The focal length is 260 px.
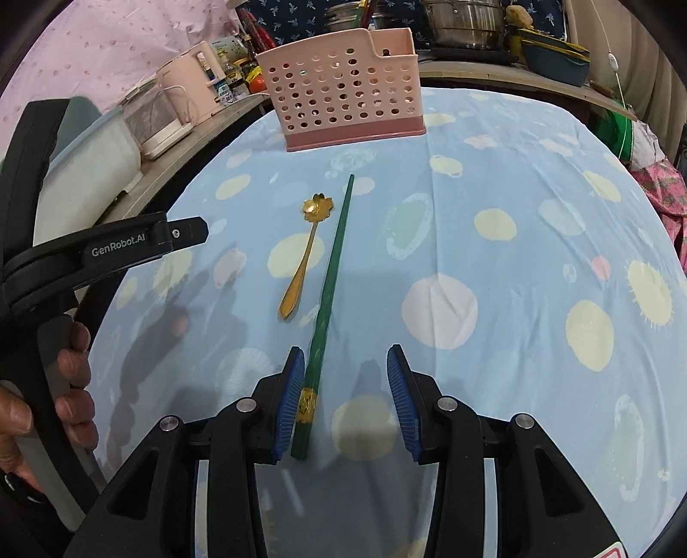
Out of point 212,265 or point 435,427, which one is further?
point 212,265

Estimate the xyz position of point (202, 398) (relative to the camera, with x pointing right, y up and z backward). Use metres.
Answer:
(-0.096, -0.075, -0.151)

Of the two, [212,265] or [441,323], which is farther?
[212,265]

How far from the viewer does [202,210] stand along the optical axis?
0.292 m

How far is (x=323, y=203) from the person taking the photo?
22.1 centimetres

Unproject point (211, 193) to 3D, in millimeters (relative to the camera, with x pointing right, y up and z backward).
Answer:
(-179, 127, -311)

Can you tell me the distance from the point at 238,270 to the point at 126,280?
0.206 m

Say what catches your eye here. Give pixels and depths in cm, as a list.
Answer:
- green chopstick [330,282]: 17.8 cm
- gold spoon [305,253]: 20.2 cm

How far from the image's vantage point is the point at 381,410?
125mm

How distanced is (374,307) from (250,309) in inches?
3.47

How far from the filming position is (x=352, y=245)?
0.195 metres

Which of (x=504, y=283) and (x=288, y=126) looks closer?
(x=504, y=283)

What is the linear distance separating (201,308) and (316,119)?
0.251 meters

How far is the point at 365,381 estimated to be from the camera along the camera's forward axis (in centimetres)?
13.7

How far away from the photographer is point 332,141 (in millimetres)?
297

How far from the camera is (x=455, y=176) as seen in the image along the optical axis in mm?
214

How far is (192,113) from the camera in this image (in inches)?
21.28

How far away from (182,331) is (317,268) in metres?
0.124
